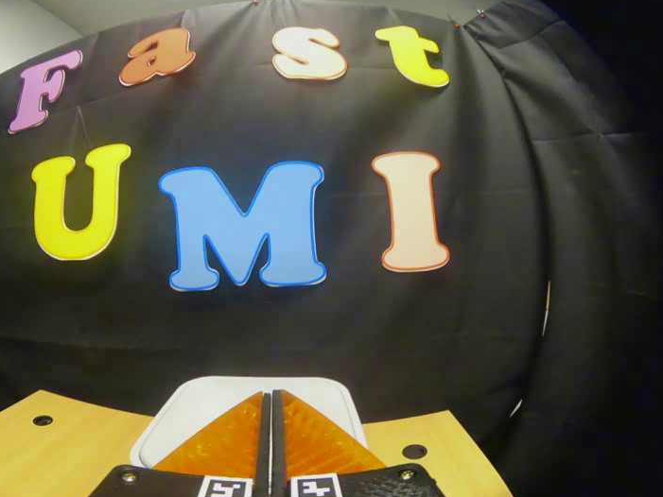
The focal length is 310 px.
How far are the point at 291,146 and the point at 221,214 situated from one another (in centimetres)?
22.2

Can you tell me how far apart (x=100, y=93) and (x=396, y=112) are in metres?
0.737

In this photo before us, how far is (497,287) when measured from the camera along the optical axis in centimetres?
68.8

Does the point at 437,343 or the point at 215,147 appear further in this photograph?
the point at 437,343

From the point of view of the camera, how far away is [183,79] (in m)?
0.556

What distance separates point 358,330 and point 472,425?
0.541m

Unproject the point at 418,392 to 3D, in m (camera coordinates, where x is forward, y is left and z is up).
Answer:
(0.669, -0.239, -0.405)

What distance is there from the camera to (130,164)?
20.98 inches

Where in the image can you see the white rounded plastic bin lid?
(184, 410)

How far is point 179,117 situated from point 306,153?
30.6 centimetres

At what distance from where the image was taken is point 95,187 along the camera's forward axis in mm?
504

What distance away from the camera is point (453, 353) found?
0.679 m

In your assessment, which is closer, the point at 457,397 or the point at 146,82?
the point at 146,82

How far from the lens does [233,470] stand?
2.66 inches

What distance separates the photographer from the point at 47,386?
47.9cm

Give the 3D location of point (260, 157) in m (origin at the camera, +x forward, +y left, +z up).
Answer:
(0.599, 0.142, 0.220)

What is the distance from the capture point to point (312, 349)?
2.050 ft
